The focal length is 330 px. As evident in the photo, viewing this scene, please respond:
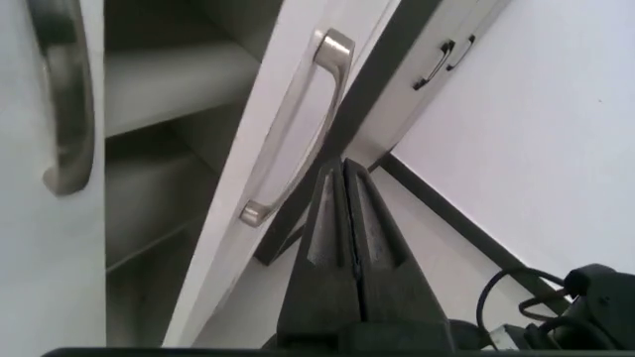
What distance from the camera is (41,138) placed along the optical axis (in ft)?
0.402
